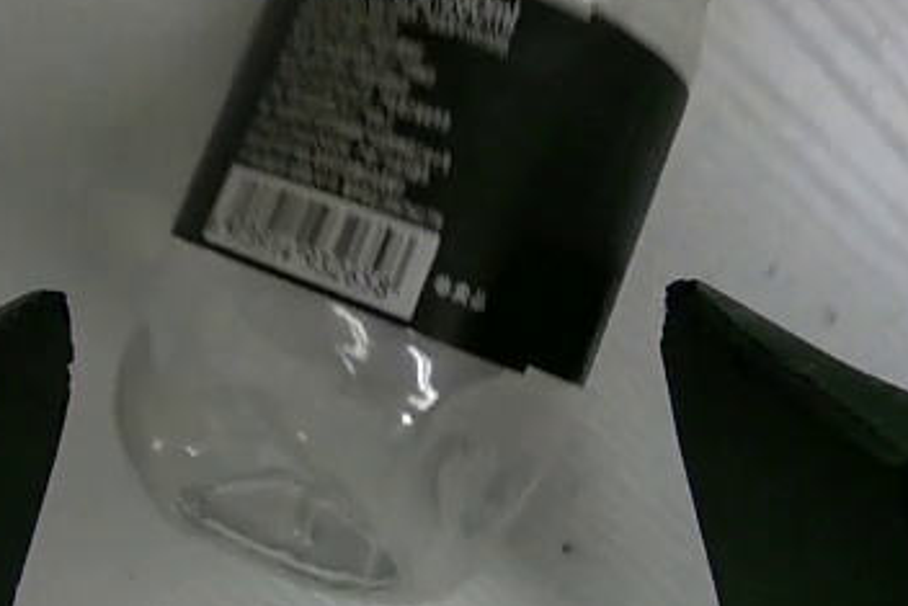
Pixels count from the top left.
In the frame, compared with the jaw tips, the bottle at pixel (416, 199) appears higher.
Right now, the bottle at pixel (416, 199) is 1.4 inches from the gripper tips.
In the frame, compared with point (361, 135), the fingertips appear lower.
